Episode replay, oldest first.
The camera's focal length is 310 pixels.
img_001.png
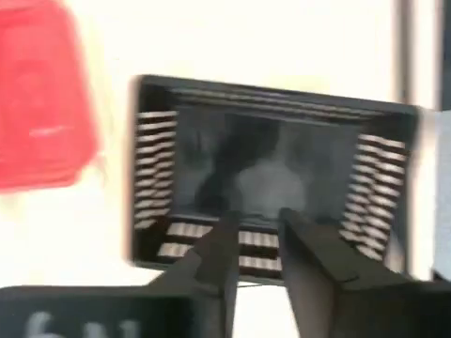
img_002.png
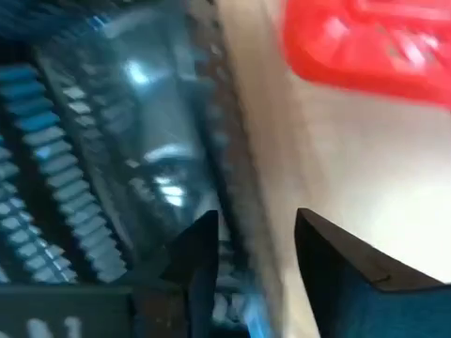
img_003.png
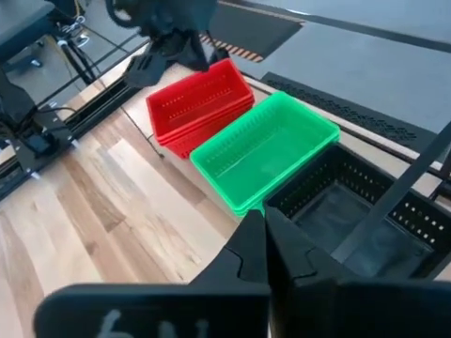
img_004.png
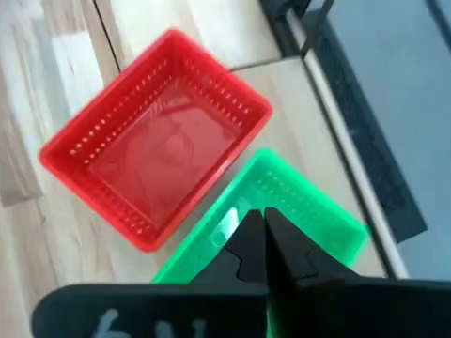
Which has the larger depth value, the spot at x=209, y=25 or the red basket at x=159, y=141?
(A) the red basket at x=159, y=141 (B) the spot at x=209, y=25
(B) the spot at x=209, y=25
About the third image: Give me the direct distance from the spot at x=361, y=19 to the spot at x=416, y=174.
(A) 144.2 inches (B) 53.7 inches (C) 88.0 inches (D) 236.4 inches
(C) 88.0 inches
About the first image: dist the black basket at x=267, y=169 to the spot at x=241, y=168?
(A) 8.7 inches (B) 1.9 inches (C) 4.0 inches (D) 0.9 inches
(D) 0.9 inches
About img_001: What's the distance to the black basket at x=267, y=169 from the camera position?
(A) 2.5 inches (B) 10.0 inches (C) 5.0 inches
(B) 10.0 inches
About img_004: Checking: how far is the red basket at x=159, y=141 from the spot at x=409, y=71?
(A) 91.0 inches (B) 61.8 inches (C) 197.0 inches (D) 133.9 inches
(B) 61.8 inches
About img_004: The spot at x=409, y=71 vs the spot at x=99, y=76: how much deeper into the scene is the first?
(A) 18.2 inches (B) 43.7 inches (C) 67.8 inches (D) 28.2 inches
(B) 43.7 inches
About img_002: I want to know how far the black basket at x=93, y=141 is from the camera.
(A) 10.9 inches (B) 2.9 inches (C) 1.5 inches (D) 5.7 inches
(D) 5.7 inches
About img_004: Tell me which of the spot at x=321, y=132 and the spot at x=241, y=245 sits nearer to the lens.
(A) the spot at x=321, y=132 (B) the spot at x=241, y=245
(B) the spot at x=241, y=245
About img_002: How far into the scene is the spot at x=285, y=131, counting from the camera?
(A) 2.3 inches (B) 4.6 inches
(B) 4.6 inches
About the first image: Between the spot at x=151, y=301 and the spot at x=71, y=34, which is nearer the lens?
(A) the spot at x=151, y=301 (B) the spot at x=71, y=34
(A) the spot at x=151, y=301
